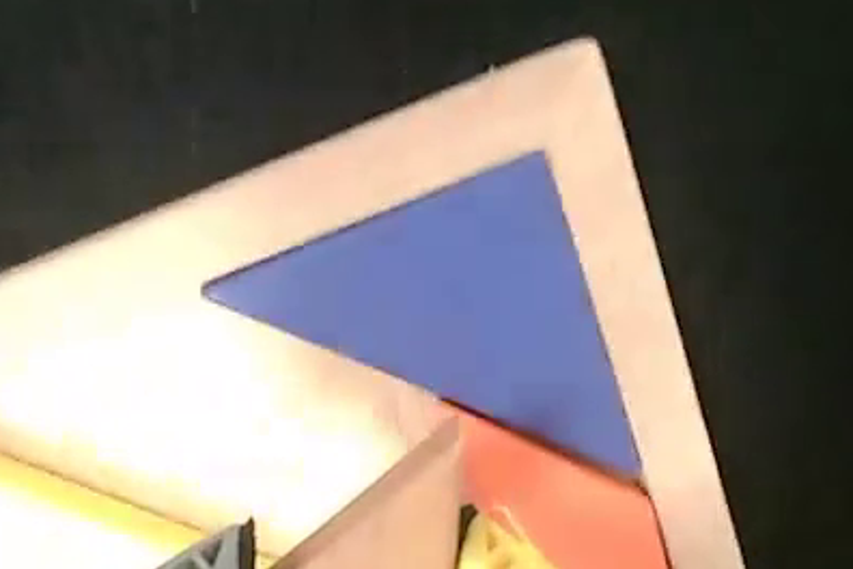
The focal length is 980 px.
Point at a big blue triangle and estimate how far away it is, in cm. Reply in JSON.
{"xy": [455, 289], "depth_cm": 13.1}
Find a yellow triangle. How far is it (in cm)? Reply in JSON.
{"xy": [29, 548], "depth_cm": 14.9}
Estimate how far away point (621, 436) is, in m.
0.137
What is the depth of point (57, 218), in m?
0.133
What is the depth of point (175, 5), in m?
0.123
